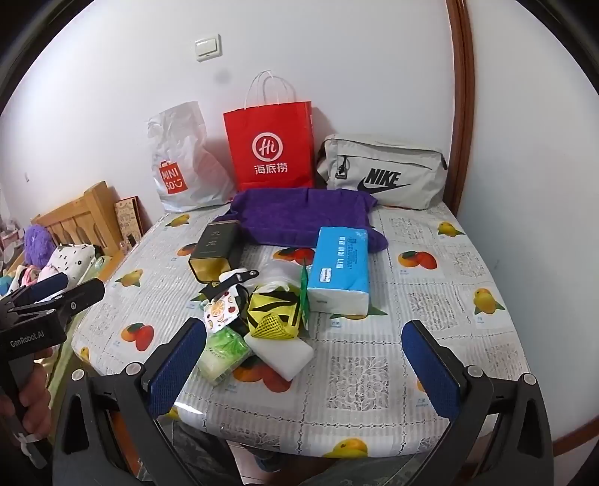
(1) With y measured upward from the image's bottom edge, which of the white sponge block at (x=285, y=356) or the blue tissue pack comes first when sorting by y descending?
Solution: The blue tissue pack
(2) Rotate this image 180 degrees: would the blue tissue pack then appear higher than the white sponge block at (x=285, y=356)?
Solution: No
